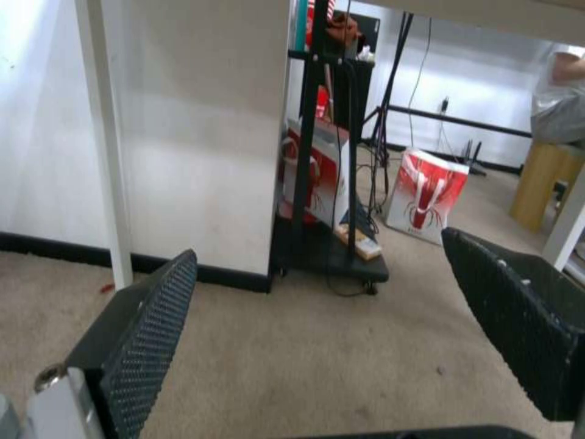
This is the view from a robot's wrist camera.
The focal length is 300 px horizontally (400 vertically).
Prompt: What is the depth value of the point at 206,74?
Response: Around 764 mm.

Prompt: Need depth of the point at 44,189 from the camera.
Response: Around 870 mm.

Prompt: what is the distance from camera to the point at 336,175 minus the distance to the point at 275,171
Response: Around 163 mm.

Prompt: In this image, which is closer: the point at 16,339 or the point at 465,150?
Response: The point at 16,339.

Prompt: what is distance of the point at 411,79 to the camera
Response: Around 2705 mm.

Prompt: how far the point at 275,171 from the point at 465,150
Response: Around 2728 mm.

